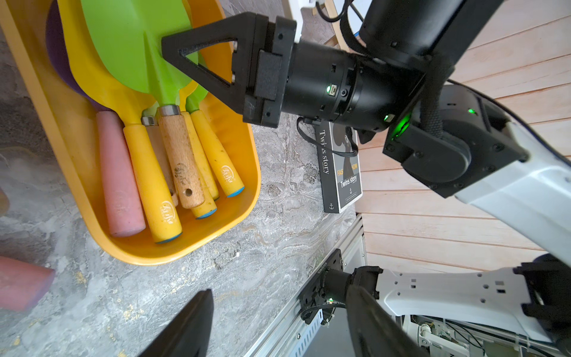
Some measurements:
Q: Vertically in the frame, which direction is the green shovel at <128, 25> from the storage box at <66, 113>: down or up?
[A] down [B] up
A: B
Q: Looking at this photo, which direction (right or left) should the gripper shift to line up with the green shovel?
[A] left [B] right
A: A
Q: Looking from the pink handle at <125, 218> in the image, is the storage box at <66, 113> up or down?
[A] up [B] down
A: A
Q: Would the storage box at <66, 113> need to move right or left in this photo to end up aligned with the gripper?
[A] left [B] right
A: B
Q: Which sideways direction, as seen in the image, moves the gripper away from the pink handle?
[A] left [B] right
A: B
